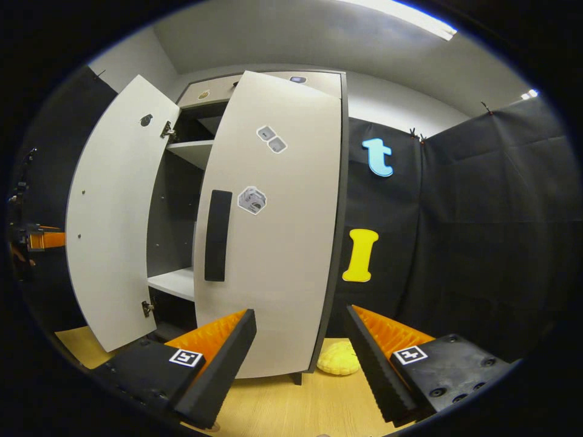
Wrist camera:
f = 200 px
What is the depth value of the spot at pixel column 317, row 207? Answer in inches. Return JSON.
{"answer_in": 14.7}
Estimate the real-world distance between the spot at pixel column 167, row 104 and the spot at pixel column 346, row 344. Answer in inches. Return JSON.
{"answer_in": 39.6}
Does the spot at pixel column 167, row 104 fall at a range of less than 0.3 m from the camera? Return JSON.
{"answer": false}
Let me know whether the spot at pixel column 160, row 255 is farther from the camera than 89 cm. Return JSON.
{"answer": false}
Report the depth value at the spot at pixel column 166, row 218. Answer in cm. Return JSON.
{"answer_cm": 52.2}
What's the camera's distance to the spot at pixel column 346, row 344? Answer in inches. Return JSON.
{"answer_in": 18.7}
